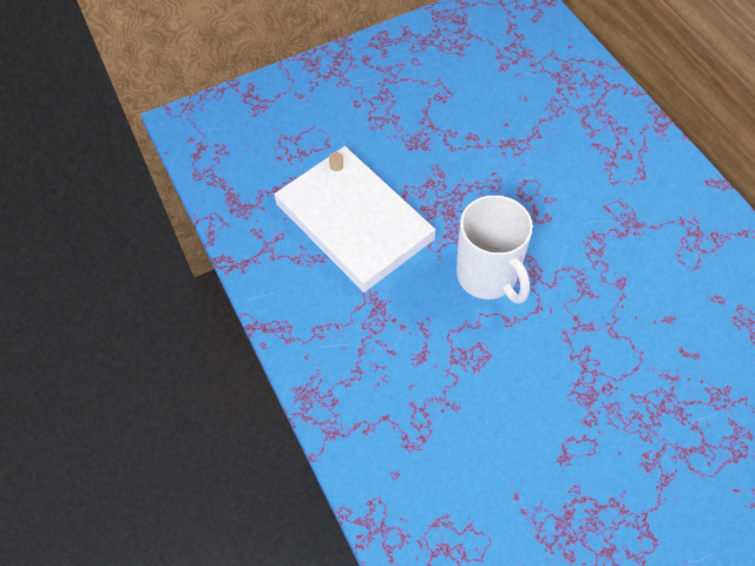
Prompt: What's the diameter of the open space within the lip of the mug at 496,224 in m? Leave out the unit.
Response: 0.071

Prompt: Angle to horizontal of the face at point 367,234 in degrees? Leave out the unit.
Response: 0

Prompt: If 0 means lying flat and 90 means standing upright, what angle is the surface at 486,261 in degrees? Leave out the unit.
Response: 90

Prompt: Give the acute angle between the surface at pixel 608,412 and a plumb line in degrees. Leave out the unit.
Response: 90

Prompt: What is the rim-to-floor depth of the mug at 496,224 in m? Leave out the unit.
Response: 0.094

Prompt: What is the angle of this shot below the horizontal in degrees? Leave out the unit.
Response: 60

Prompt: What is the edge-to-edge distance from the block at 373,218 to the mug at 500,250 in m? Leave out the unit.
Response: 0.039

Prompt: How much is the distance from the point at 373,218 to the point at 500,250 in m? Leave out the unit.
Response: 0.154

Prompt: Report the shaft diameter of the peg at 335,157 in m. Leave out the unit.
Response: 0.017

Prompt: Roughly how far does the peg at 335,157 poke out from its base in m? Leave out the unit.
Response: 0.017

